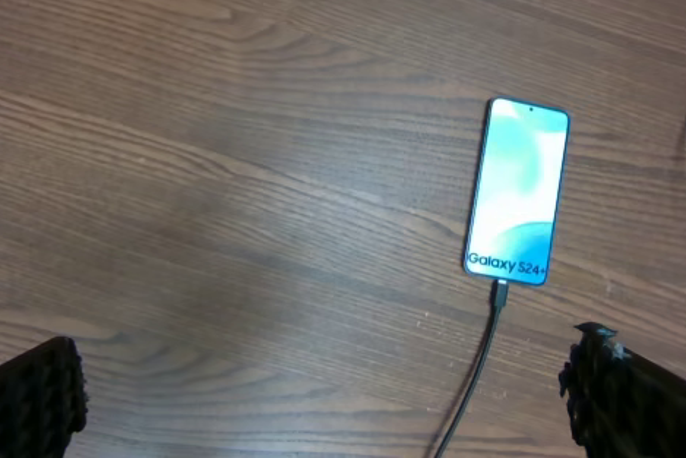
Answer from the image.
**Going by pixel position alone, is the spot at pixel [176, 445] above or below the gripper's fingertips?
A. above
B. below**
B.

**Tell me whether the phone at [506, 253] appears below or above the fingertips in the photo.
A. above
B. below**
A.

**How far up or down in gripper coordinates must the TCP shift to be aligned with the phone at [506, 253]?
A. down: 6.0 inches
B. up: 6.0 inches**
A.

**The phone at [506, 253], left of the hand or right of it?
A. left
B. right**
B.

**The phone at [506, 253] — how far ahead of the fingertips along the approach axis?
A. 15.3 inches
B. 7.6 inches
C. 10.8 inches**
C.

